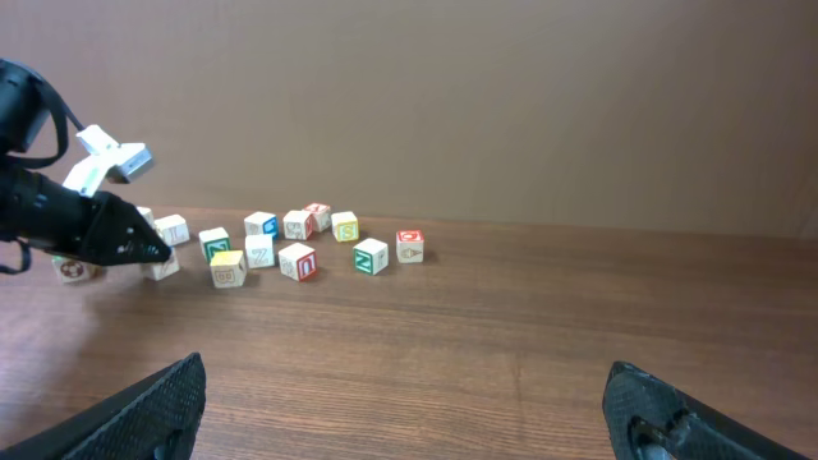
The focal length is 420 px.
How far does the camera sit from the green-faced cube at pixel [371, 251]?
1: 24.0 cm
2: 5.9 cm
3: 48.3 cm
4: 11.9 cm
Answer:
3
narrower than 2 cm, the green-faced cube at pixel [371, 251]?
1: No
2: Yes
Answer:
1
